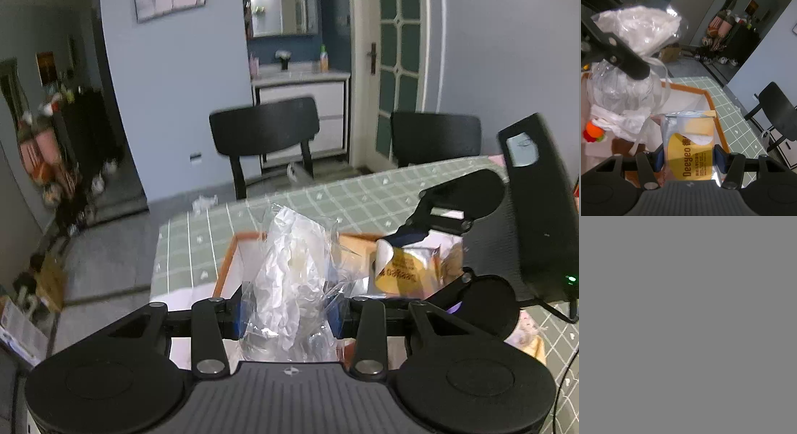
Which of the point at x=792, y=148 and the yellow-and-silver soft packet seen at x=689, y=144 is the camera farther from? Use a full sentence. Checking the point at x=792, y=148 against the yellow-and-silver soft packet seen at x=689, y=144, the farther from the camera turns out to be the point at x=792, y=148.
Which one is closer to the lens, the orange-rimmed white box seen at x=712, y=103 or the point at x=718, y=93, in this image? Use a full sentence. Of the orange-rimmed white box seen at x=712, y=103 and the point at x=718, y=93, the camera is closer to the orange-rimmed white box seen at x=712, y=103.
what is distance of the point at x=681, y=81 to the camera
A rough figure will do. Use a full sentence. Seen from the camera, the point at x=681, y=81 lies at a depth of 50 centimeters.
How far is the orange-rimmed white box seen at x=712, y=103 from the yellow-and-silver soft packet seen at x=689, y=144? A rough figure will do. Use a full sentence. The estimated distance from the yellow-and-silver soft packet seen at x=689, y=144 to the orange-rimmed white box seen at x=712, y=103 is 21 centimeters.
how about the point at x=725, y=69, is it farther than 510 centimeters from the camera No
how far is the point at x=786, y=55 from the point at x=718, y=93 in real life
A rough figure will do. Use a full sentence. The estimated distance from the point at x=786, y=55 to the point at x=718, y=93 is 136 centimeters.
